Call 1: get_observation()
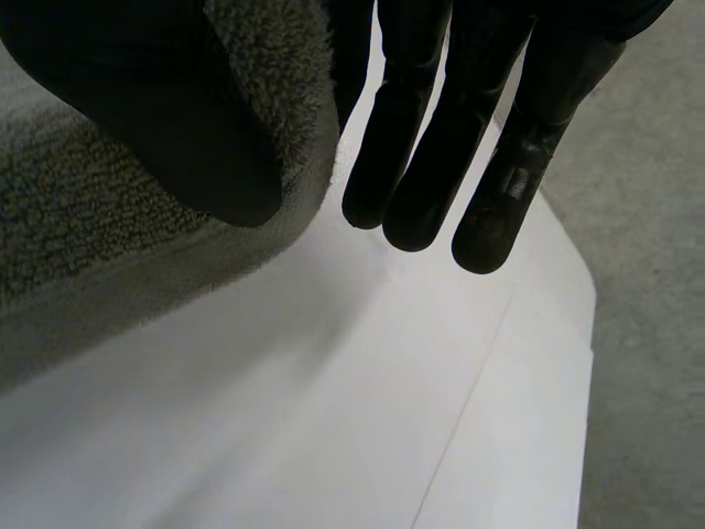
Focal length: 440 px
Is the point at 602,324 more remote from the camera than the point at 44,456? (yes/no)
Yes
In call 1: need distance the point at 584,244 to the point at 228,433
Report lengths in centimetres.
56.2
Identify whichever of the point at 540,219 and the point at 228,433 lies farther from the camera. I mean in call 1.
point at 540,219
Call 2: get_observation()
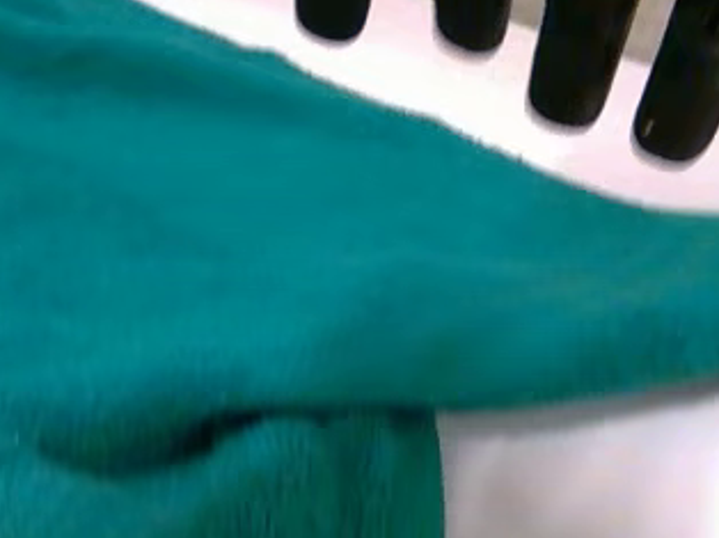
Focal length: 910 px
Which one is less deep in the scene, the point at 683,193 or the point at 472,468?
point at 472,468
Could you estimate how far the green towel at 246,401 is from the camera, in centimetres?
23.0
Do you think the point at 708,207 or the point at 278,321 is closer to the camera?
point at 278,321
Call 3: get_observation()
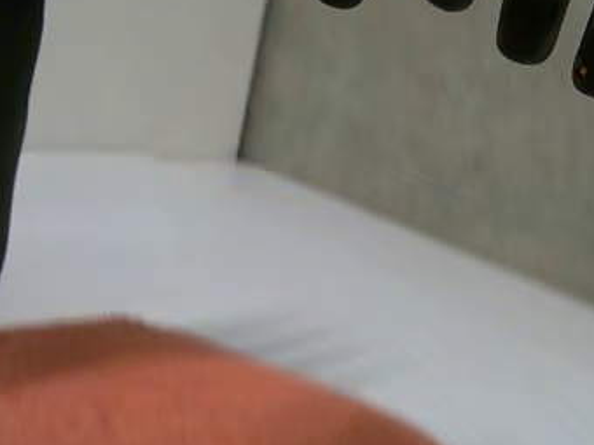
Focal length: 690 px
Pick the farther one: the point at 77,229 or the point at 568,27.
point at 568,27
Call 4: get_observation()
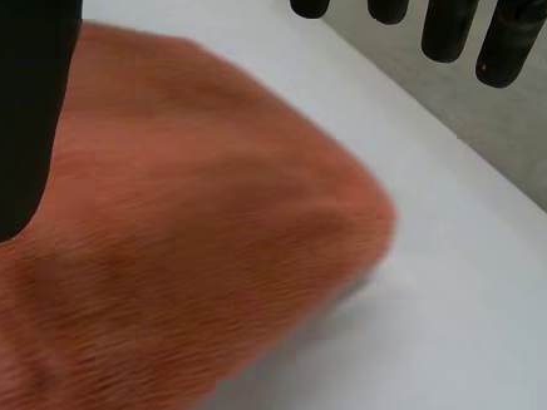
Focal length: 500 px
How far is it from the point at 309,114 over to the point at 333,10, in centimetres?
48.3
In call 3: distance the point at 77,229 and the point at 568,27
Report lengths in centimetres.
50.1
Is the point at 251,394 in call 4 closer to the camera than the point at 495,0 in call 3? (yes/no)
Yes
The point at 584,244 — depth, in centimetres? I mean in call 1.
58.1
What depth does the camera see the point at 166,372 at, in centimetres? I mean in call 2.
23.2
